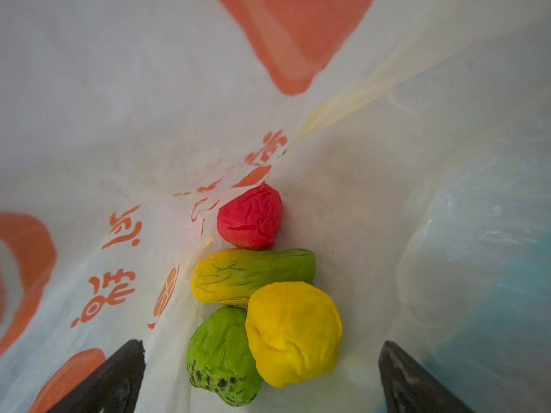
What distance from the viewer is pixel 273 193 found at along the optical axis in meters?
0.234

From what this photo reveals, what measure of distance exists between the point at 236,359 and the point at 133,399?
10.9cm

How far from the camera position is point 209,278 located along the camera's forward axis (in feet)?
0.703

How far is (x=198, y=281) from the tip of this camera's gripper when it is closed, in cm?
14.6

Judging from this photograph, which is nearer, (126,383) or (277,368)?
(126,383)

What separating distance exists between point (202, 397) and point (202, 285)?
102mm

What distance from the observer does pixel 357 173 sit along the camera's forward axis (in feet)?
0.803

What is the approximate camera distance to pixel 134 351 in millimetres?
80

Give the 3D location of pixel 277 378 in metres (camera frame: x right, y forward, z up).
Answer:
(0.001, 0.148, -0.106)

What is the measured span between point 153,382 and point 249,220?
17.1 centimetres

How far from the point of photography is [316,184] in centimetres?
26.3

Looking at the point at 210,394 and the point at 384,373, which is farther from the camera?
the point at 210,394

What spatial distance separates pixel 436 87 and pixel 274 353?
10.67 inches

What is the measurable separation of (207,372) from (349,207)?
0.607ft

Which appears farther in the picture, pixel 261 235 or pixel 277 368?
pixel 261 235

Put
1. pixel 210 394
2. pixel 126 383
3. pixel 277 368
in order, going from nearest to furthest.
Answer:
pixel 126 383 → pixel 277 368 → pixel 210 394

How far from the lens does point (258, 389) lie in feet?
0.593

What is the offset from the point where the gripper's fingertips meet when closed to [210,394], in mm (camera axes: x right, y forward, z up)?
(-56, 119, -114)

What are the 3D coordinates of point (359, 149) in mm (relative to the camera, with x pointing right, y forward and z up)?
(88, 254, 55)

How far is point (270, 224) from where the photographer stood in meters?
0.226

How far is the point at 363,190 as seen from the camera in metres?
0.235

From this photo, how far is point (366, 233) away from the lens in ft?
0.716

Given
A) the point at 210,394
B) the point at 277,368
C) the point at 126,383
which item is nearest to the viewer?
the point at 126,383

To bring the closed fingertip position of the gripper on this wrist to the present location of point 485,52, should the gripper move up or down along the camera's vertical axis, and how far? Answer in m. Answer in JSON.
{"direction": "up", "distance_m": 0.188}

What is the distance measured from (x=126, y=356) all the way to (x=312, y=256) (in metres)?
0.166

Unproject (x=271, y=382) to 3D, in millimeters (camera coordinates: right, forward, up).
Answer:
(-3, 150, -111)

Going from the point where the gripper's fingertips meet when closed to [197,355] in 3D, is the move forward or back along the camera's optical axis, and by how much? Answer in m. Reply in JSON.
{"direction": "forward", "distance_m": 0.091}
